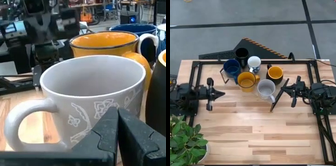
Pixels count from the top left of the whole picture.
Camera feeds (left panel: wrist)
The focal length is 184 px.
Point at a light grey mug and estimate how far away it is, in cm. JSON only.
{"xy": [93, 103], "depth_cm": 15.4}
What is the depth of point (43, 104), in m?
0.16
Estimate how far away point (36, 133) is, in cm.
45.6
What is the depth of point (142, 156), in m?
0.06
